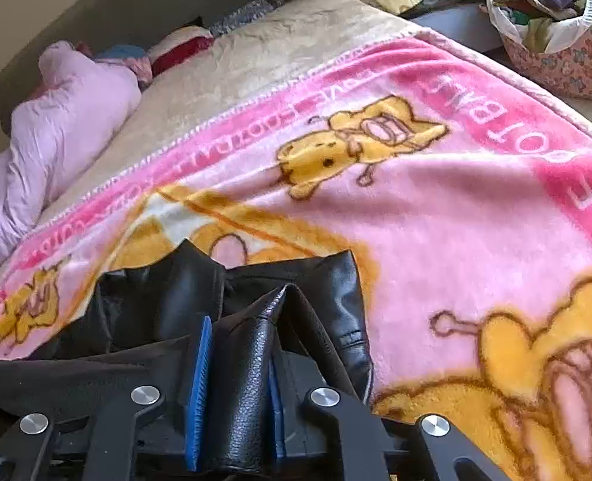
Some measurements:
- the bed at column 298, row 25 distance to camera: 104 centimeters.
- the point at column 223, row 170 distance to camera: 51 centimeters.
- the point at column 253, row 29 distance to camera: 128 centimeters.
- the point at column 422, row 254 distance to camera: 28 centimeters.
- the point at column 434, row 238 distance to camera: 29 centimeters.
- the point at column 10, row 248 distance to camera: 77 centimeters.
